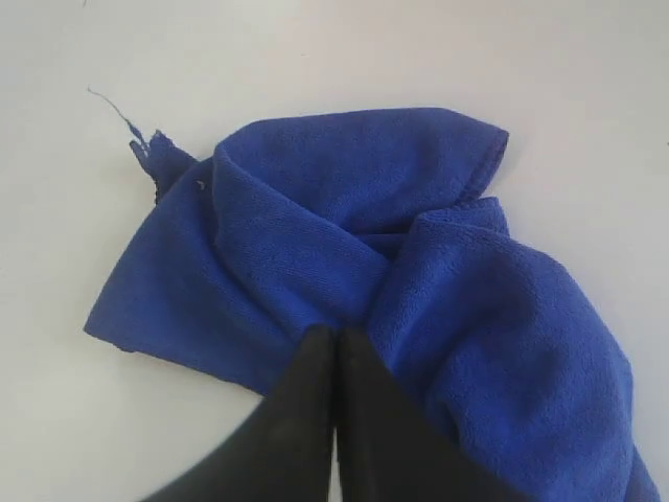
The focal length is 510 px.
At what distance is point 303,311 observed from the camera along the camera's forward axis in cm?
24.3

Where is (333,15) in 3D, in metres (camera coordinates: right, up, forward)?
(0.000, 0.133, 0.323)

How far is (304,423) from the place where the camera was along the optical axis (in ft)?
0.253

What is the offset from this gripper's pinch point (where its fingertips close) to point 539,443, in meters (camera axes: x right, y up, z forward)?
(0.076, -0.047, 0.070)

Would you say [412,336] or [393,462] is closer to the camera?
[393,462]

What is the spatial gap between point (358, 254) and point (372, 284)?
0.016 m

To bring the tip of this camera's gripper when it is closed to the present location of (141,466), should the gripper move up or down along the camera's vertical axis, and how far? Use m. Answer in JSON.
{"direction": "down", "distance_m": 0.098}

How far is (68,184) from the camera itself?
0.327m

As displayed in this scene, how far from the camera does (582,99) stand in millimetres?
288

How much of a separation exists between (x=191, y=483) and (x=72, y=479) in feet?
0.922

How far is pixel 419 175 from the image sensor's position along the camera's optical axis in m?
0.271

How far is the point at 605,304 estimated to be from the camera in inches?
10.44

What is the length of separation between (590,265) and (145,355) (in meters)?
0.248

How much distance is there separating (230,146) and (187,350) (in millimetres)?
108

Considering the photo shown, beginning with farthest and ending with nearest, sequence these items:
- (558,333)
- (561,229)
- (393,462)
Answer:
1. (561,229)
2. (558,333)
3. (393,462)

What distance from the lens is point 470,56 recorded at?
303mm

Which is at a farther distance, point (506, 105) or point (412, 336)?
point (506, 105)

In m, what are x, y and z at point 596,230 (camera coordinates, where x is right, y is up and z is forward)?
(0.138, -0.001, 0.273)

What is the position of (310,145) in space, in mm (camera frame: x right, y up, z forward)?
(-12, 44, 277)

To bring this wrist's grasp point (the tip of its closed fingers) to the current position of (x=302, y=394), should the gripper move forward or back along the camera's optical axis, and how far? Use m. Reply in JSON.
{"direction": "back", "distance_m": 0.035}

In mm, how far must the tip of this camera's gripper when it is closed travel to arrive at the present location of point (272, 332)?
131

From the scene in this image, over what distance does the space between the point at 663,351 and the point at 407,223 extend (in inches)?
5.53

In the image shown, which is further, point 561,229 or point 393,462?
point 561,229

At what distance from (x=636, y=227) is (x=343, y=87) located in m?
0.178

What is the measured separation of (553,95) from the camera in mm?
291

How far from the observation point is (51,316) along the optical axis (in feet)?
1.016

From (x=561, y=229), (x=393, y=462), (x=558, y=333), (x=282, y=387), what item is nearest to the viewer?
(x=393, y=462)
